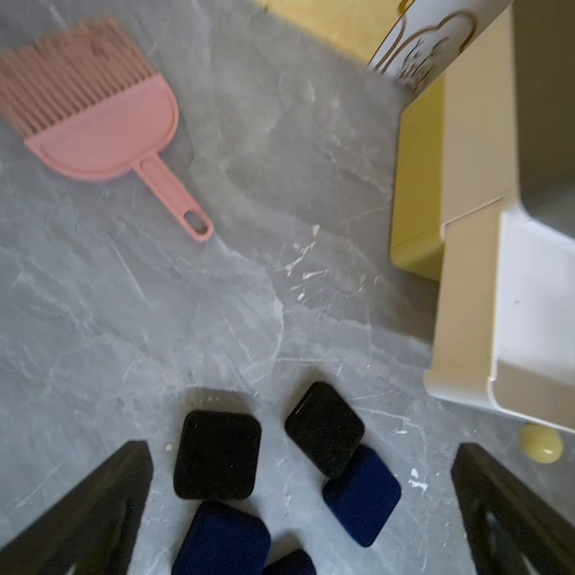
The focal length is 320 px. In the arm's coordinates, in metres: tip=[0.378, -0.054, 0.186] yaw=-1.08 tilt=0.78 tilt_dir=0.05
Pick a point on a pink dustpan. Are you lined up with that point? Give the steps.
Pink dustpan: at (93, 114)
Going straight down, the gripper lands at: (207, 394)
Error right in the picture ≈ -0.103 m
Error up in the picture ≈ 0.207 m
Picture right, in the arm's axes = (cos(yaw), sin(yaw)) = (cos(-1.08), sin(-1.08)) = (0.471, -0.882)
Picture up, in the arm's axes = (-sin(yaw), cos(yaw)) = (0.882, 0.471)
Move = error right × picture right + error up × picture up = -0.103 × (0.471, -0.882) + 0.207 × (0.882, 0.471) = (0.134, 0.188) m
New position = tip + move = (0.378, -0.054) + (0.134, 0.188) = (0.512, 0.134) m
Length of the move = √(0.134² + 0.188²) = 0.231 m
Lined up (within 0.02 m)? 0.231 ≥ 0.02, so no
